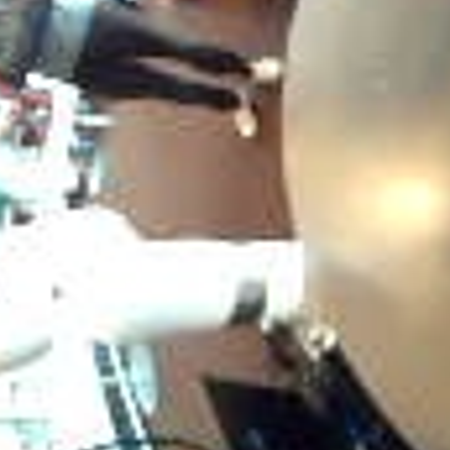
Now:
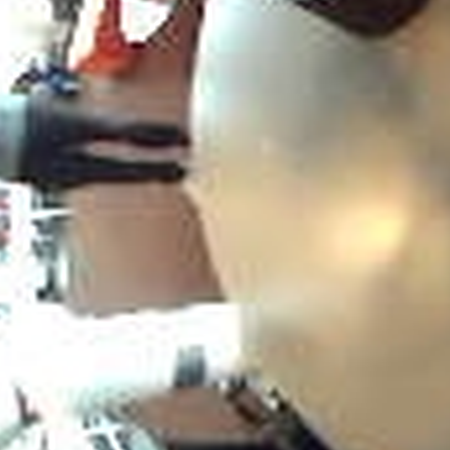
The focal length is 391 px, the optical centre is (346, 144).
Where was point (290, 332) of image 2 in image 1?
[364, 285]
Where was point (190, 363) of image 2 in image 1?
[246, 301]
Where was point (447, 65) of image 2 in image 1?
out of view
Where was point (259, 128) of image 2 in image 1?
[368, 67]
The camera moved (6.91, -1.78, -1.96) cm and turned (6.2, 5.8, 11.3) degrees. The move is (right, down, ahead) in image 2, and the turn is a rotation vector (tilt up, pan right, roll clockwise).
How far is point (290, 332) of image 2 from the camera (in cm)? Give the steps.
Match in image 1: (364, 285)
Lens distortion: too large to triangulate
Depth ≈ 37.6 cm
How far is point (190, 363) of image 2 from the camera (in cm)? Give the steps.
Match in image 1: (246, 301)
Lens distortion: too large to triangulate
Depth ≈ 39.0 cm
